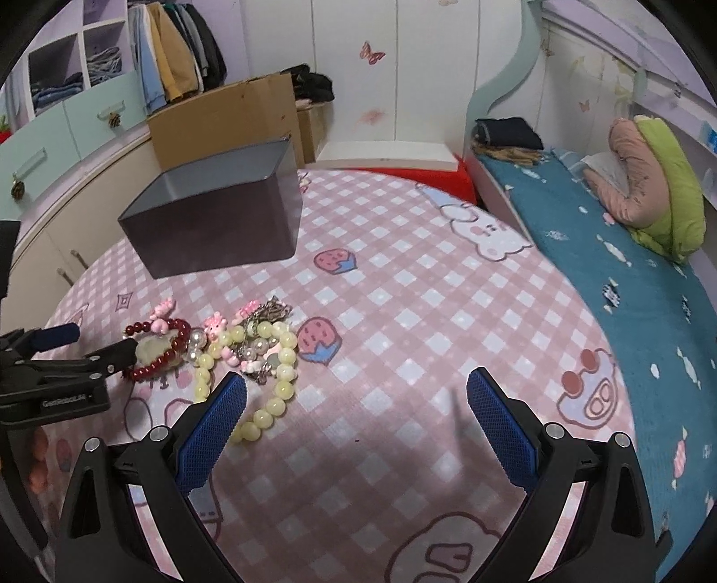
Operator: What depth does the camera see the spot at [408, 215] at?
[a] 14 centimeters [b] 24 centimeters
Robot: b
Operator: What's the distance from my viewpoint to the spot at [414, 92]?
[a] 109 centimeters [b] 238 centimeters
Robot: a
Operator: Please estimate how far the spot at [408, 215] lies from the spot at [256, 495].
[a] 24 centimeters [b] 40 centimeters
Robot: a
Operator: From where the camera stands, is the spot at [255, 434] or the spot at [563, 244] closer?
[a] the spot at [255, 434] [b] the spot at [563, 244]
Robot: a
